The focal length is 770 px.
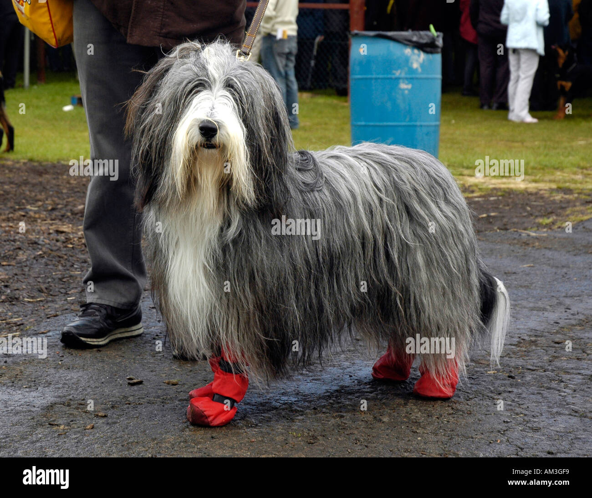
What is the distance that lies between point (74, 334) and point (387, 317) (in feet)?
5.77

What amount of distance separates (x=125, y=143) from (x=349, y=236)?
5.16ft

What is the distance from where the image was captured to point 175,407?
3451 millimetres

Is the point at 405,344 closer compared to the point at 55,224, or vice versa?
the point at 405,344

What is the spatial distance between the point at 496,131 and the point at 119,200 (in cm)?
1119

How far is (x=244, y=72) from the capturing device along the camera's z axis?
2930mm

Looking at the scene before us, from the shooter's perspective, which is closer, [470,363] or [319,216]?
[319,216]

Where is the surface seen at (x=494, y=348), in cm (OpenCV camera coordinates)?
(98, 49, 378)

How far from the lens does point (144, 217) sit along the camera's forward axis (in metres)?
3.30

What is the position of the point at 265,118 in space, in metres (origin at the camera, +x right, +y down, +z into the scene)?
(-0.12, -0.50, 2.94)

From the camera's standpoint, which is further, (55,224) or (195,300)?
(55,224)

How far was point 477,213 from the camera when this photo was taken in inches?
313

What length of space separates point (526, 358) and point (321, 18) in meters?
16.0

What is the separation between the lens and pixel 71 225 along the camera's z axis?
712 centimetres

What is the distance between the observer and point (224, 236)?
119 inches

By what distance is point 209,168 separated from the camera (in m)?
2.84

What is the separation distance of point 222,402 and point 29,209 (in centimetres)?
518

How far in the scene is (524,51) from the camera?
49.4ft

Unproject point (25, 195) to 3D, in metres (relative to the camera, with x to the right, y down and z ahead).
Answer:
(-2.94, -0.58, 8.34)

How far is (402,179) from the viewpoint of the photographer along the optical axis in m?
3.42
